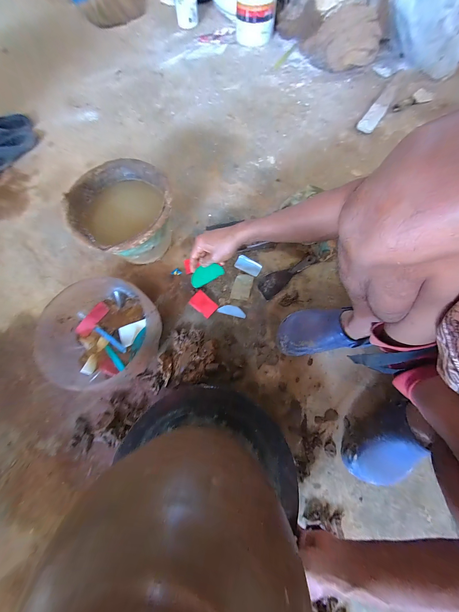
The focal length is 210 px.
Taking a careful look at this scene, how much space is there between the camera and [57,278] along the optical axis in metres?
0.616

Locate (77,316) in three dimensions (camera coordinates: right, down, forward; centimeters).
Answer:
(-39.0, 2.8, 53.4)

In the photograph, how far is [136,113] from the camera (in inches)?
32.37

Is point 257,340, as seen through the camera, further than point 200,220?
No

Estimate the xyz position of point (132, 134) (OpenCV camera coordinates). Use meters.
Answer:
(-0.372, -0.656, 0.799)

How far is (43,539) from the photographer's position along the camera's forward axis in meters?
0.419

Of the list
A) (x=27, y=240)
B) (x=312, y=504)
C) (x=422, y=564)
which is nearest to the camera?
(x=422, y=564)

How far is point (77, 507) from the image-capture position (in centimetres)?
19.0

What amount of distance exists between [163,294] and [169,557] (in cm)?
49.5

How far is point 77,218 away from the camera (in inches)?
19.86

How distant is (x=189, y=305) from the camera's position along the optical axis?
57.7 cm

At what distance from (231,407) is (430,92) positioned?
137.1 centimetres

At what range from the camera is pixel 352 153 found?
727mm

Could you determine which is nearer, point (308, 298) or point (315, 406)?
point (315, 406)

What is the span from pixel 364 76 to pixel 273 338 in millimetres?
1130

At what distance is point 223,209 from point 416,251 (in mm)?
610

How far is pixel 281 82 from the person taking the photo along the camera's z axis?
851mm

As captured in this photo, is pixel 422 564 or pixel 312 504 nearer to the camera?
pixel 422 564

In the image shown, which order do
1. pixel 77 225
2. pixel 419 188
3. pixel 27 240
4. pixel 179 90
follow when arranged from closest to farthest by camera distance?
pixel 419 188 < pixel 77 225 < pixel 27 240 < pixel 179 90

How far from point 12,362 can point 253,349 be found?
0.628 m

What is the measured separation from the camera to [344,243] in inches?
7.67

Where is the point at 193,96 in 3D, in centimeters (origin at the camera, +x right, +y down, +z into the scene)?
(-14.8, -85.6, 84.9)

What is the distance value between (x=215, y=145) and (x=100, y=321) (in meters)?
0.717
